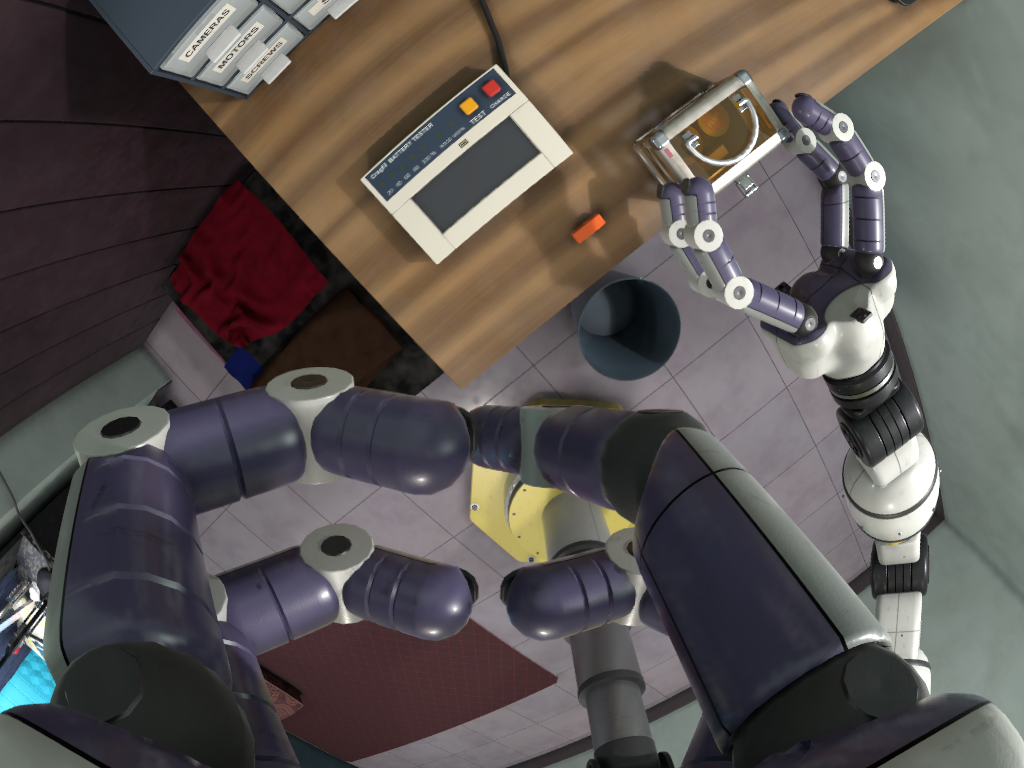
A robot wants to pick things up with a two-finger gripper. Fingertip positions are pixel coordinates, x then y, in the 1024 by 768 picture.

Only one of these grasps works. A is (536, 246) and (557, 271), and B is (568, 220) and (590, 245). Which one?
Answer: B

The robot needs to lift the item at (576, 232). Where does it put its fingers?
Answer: [[576, 213], [597, 240]]

